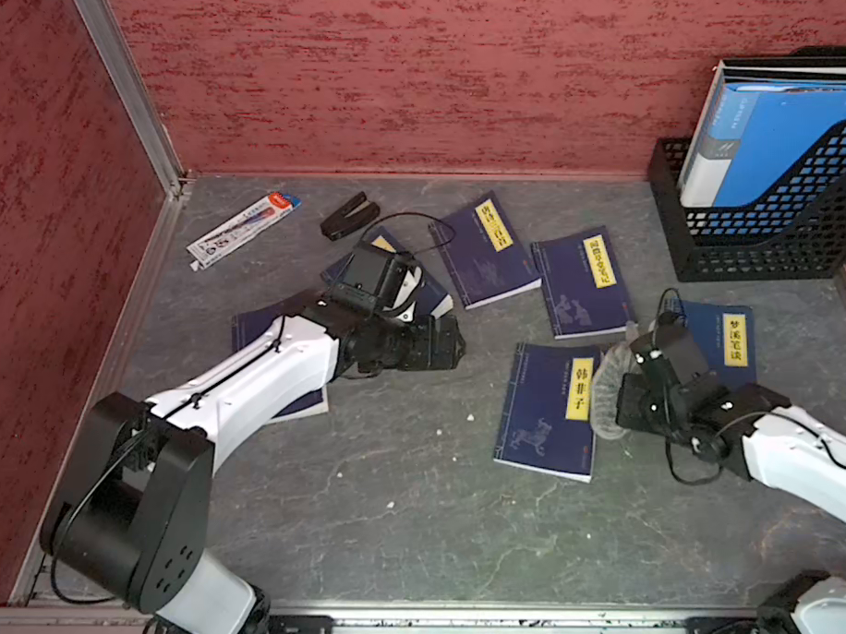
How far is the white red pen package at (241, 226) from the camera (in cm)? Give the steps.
Physical span ≈ 20.6 cm
Edges: (189, 259), (293, 193)
Span in pixels = √((293 − 189)² + (259 − 193)²) = 123 px
Focal length ≈ 670 px
Depth = focal length × physical span / span in pixels = 670 × 20.6 / 123 = 112.2 cm
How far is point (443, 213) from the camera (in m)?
1.173
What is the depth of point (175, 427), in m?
0.472
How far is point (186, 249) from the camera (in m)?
1.109
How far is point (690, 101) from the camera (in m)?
1.122
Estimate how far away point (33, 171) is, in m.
0.872
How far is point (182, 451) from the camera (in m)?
0.449
